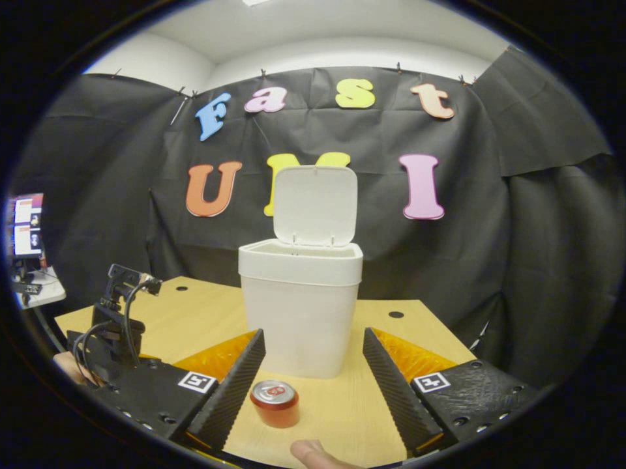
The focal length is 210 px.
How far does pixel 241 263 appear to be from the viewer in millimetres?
312

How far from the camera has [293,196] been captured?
18.59 inches

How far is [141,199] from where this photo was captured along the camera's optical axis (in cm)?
85.4

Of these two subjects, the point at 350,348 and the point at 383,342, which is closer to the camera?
the point at 383,342

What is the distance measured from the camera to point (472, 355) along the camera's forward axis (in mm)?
314

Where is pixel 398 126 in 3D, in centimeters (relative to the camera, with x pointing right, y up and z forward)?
(37.0, 54.0, 74.0)

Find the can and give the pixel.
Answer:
[274, 403]

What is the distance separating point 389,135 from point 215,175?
82.6cm

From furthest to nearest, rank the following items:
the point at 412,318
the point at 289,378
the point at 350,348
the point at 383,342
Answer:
the point at 412,318 > the point at 350,348 > the point at 289,378 > the point at 383,342

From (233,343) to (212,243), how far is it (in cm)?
86.5

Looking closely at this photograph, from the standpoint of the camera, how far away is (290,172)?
463 mm

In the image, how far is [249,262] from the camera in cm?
30.6

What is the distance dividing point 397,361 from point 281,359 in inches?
12.40

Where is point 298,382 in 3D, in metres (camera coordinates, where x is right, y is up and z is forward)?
(-0.031, -0.332, 0.314)

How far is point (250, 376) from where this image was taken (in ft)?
0.311

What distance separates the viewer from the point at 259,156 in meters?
0.865

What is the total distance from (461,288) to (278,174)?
84.5 centimetres

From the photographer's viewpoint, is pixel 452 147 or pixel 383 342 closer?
pixel 383 342
